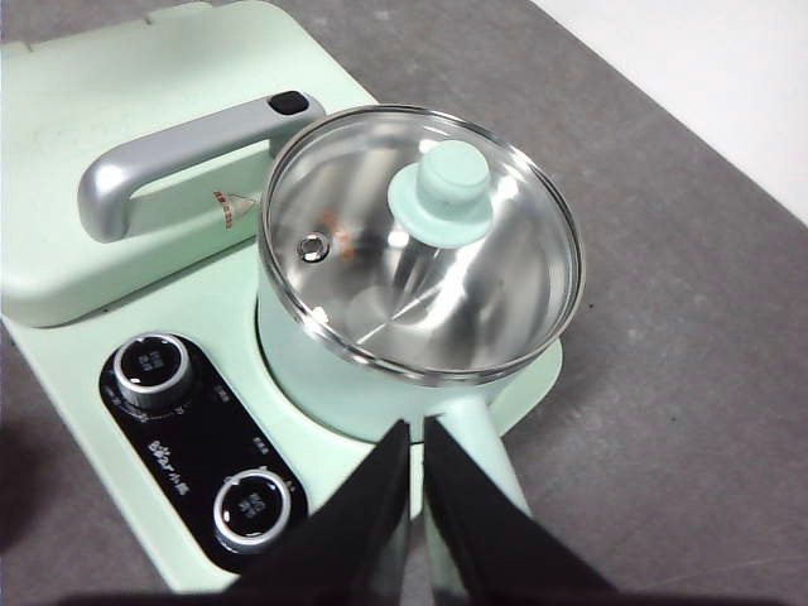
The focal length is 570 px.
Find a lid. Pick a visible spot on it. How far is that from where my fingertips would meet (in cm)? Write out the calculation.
Where the fingertips would meet: at (418, 438), depth ≈ 12.3 cm
Lid: at (392, 280), depth ≈ 33.6 cm
Ahead = object depth - fingertip depth = 33.6 - 12.3 = 21.3 cm
Right of the fingertips ≈ -1.4 cm
Down from the fingertips ≈ -4.2 cm
Total distance = √(ahead² + right² + down²) = √(21.3² + (-1.4)² + (-4.2)²) = 21.8 cm
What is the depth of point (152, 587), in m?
0.290
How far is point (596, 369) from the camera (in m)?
0.431
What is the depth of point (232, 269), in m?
0.333
